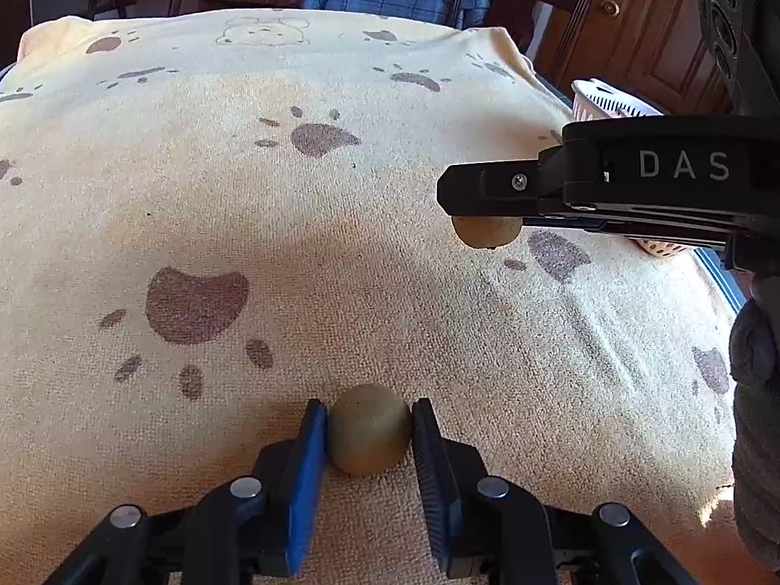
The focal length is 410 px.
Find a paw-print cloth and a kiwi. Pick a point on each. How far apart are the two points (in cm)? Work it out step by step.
Paw-print cloth: pixel (188, 228), depth ≈ 17.1 cm
Kiwi: pixel (370, 424), depth ≈ 11.3 cm
Offset in the image plane ≈ 10.9 cm
Depth offset = 17.1 − 11.3 = 5.8 cm
Total distance = √(offset in the image plane² + depth offset²) = √(10.9² + 5.8²) = 12.3 cm
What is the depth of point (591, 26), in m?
1.08
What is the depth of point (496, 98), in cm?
34.1
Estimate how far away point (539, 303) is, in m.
0.18
